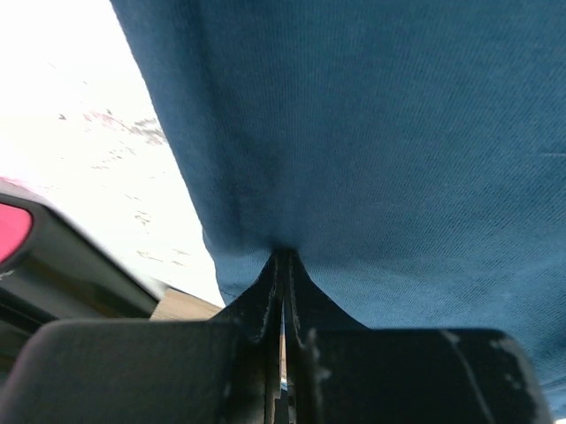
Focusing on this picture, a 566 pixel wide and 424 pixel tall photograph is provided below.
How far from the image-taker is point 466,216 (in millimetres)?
97

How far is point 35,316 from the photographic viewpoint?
23.0 centimetres

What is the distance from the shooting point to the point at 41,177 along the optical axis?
195mm

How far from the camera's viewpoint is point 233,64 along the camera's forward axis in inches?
3.36

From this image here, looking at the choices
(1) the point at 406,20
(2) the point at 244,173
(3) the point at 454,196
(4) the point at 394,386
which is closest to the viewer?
(4) the point at 394,386

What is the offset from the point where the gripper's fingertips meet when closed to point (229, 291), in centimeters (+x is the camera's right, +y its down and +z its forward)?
(-3.0, 2.4, 3.7)

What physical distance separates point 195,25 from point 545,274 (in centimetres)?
11.7

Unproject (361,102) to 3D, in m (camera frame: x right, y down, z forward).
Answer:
(0.017, -0.026, 0.082)

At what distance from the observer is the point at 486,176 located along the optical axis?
0.278 ft

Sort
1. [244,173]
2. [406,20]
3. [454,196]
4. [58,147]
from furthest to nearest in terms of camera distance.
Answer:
1. [58,147]
2. [244,173]
3. [454,196]
4. [406,20]

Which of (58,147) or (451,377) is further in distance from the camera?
(58,147)

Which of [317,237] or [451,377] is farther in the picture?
[317,237]

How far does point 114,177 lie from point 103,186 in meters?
0.02

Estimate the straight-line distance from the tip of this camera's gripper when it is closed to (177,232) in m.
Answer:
0.07

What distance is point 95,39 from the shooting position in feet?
0.30

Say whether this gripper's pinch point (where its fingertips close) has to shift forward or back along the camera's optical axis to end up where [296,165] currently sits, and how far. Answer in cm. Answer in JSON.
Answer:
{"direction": "back", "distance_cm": 4.3}

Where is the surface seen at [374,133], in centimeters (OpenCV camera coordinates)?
(2.2, -2.0, 8.7)

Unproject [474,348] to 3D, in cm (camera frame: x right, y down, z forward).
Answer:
(1.7, 1.3, 3.2)

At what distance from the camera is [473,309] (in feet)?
0.43

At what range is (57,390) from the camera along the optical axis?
0.098 ft

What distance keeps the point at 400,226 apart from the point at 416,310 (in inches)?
2.24

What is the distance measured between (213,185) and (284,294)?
48 millimetres

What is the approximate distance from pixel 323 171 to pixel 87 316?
24.8 centimetres

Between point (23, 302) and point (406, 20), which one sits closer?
point (406, 20)

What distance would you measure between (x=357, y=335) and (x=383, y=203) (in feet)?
0.25

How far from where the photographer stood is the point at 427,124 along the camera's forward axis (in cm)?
8.0

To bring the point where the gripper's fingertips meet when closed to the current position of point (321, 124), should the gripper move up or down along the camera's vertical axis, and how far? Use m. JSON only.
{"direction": "up", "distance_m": 0.042}
